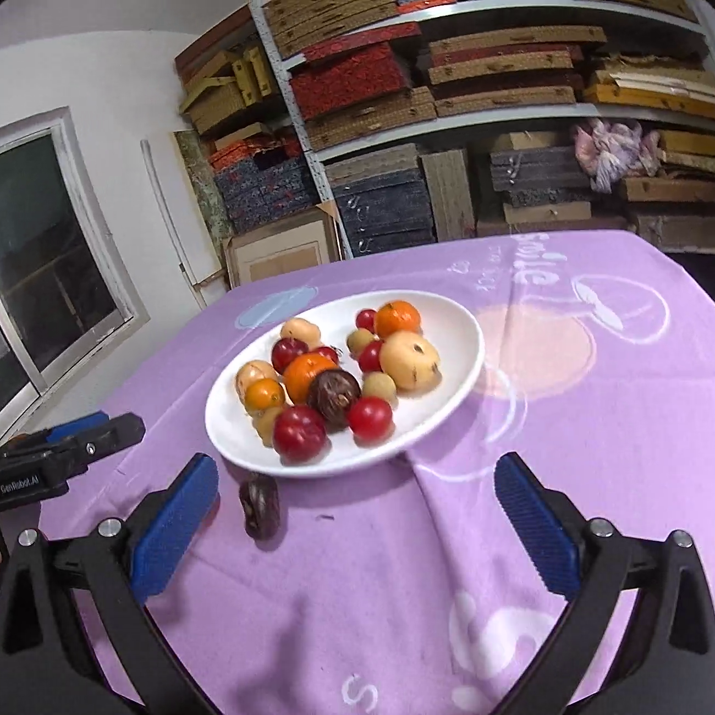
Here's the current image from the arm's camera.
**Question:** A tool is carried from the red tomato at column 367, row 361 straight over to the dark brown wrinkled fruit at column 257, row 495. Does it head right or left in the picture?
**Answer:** Left.

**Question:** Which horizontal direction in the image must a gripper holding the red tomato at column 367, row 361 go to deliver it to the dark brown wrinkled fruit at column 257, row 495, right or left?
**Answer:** Left.

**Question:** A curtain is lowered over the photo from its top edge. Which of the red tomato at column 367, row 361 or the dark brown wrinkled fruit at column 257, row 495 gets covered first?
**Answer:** The red tomato.

